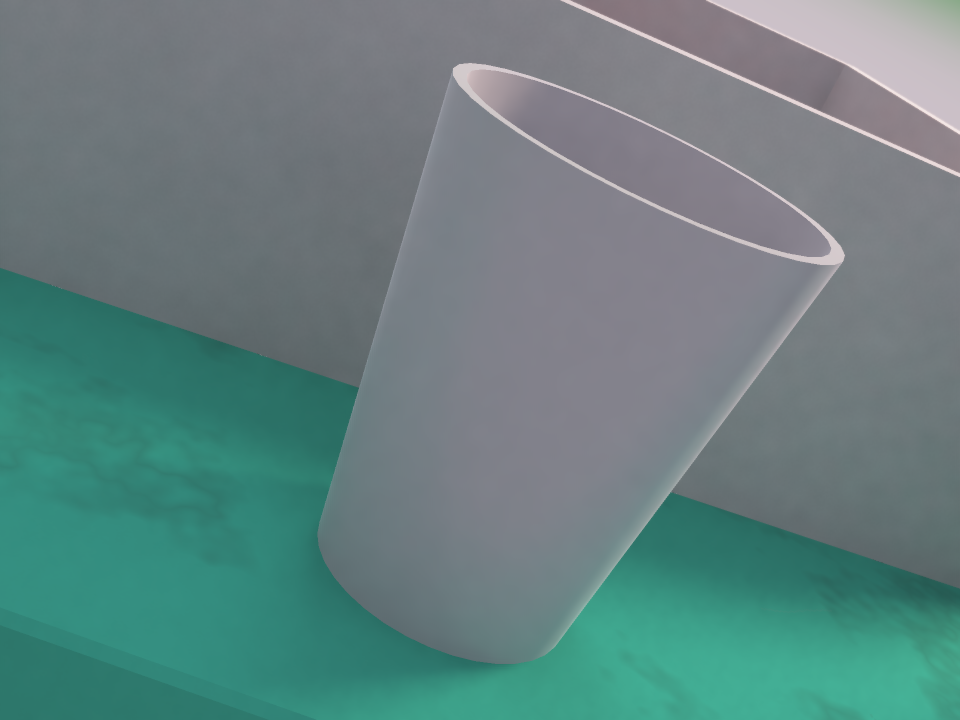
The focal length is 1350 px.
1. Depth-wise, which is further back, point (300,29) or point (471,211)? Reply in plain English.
My answer is point (300,29).
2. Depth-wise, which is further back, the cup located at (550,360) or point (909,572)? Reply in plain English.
My answer is point (909,572).
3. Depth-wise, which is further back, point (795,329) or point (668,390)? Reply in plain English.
My answer is point (795,329).
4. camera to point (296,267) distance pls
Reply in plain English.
Close to 36.6cm.
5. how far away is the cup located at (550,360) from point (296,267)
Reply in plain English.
My estimate is 13.4cm.
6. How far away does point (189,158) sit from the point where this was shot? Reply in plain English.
Estimated at 34.9cm.
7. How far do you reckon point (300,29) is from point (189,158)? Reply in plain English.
approx 4.4cm
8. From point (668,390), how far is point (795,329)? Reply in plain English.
About 15.2cm.
